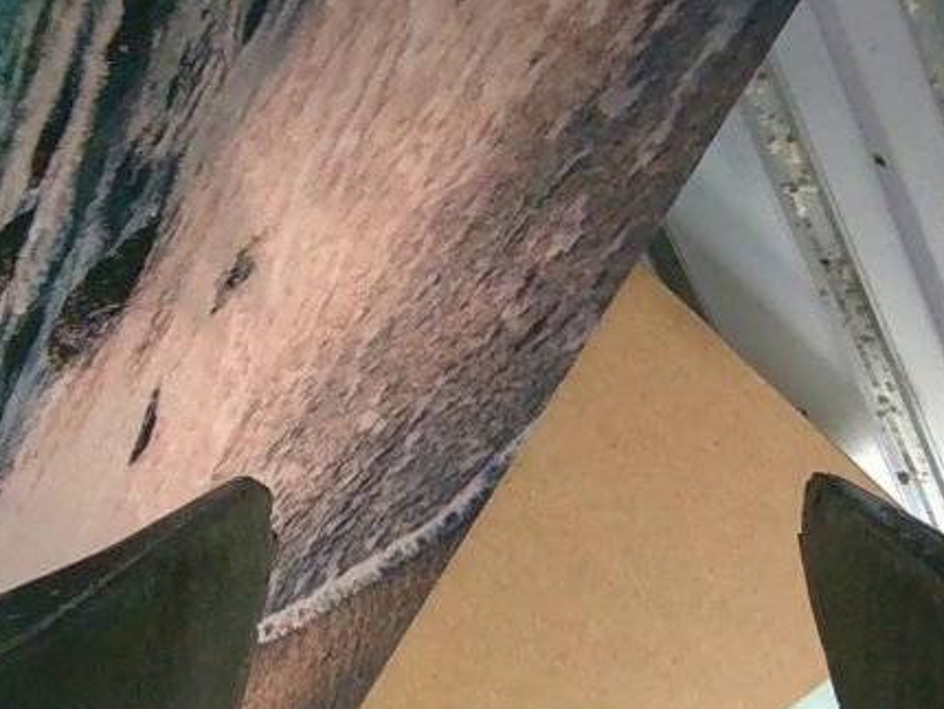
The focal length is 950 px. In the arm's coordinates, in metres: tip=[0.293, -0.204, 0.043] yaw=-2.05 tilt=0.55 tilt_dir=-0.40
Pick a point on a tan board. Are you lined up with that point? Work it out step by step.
Tan board: at (609, 646)
Spot straight below the gripper: (541, 433)
Offset right in the picture ≈ 0.013 m
Offset up in the picture ≈ -0.047 m
Picture right, in the arm's axes = (cos(yaw), sin(yaw)) = (cos(-2.05), sin(-2.05)) = (-0.461, -0.887)
Picture up, in the arm's axes = (-sin(yaw), cos(yaw)) = (0.887, -0.461)
Move = offset right × picture right + offset up × picture up = 0.013 × (-0.461, -0.887) + (-0.047) × (0.887, -0.461) = (-0.048, 0.010) m
New position = tip + move = (0.293, -0.204) + (-0.048, 0.010) = (0.245, -0.194) m
Length of the move = √((-0.048)² + 0.010²) = 0.049 m
Lined up (within 0.02 m)? 0.049 ≥ 0.02, so no
